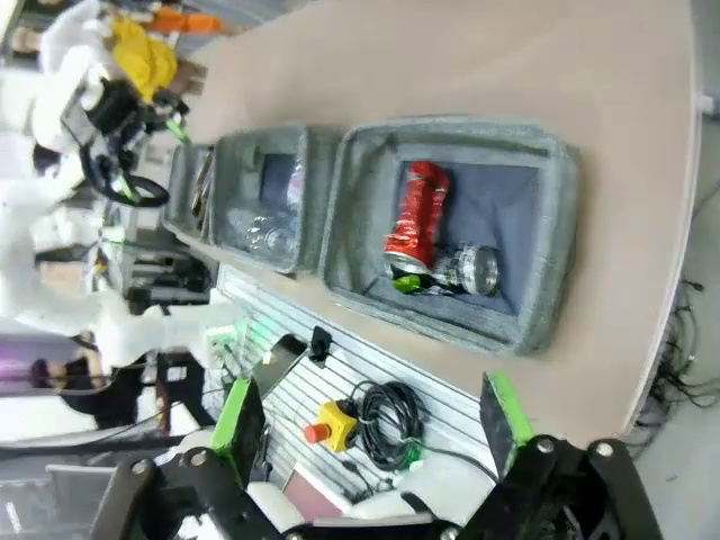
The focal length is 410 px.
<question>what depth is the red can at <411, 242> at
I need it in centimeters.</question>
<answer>44.5</answer>
